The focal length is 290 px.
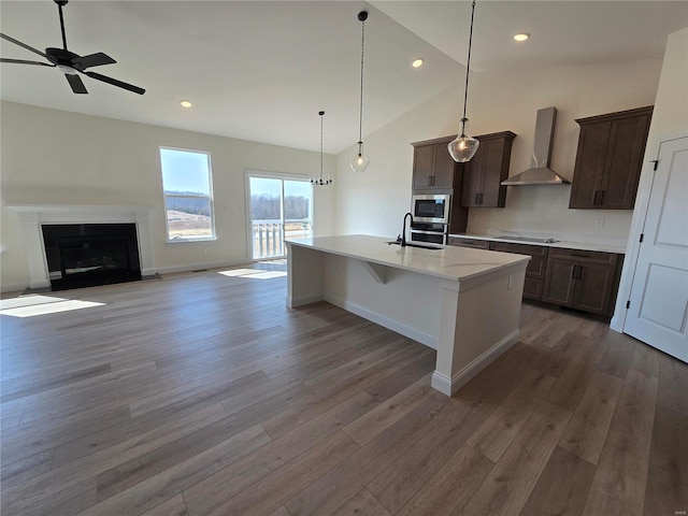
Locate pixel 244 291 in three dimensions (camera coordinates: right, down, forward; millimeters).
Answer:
(-1478, 503, 4320)

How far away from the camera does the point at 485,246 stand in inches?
166

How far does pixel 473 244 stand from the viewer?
171 inches

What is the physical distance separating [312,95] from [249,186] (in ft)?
7.92

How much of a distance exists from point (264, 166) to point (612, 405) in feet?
20.8

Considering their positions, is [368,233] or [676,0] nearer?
[676,0]

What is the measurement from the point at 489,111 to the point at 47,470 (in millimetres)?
5997

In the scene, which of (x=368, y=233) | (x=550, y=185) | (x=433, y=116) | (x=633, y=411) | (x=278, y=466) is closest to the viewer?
(x=278, y=466)

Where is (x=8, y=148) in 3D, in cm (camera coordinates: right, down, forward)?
(-454, -147, 393)

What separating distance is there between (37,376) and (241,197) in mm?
4456

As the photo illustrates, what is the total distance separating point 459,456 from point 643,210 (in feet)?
10.1

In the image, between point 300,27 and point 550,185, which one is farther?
point 550,185

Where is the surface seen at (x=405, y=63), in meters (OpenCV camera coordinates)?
(0.87, -2.72, 4.08)

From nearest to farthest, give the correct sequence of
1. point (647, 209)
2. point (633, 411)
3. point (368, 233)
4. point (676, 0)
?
point (633, 411)
point (676, 0)
point (647, 209)
point (368, 233)

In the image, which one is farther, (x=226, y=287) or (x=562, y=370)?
(x=226, y=287)

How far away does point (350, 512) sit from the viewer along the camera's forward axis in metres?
1.27

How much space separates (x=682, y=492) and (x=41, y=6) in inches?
215

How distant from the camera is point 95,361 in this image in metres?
2.39

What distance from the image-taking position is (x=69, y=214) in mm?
4328

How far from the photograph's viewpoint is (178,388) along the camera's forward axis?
2.08 meters

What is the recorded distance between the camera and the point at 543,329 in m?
3.15

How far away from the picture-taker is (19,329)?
9.55 ft

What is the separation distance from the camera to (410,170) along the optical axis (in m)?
5.82
